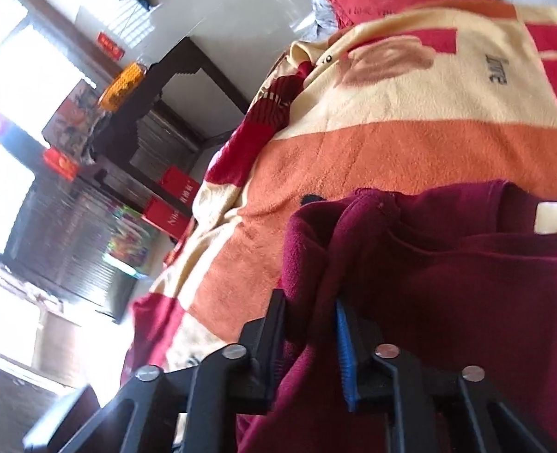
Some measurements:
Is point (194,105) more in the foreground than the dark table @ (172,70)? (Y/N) N
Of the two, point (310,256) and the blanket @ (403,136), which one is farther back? the blanket @ (403,136)
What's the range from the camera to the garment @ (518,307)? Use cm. 10.4 centimetres
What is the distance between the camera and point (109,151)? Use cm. 113.4 centimetres
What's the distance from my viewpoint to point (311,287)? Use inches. 4.6 inches
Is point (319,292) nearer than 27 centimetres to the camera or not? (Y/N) Y
